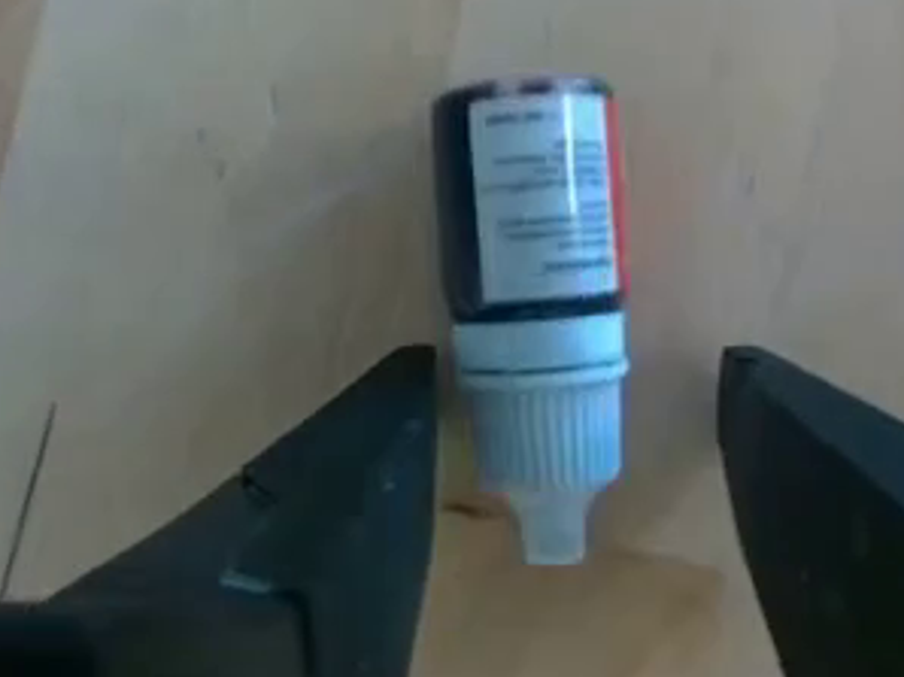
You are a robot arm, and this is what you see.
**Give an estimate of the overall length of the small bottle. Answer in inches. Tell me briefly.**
It's about 2 inches long.

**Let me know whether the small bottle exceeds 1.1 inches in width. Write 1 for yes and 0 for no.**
0

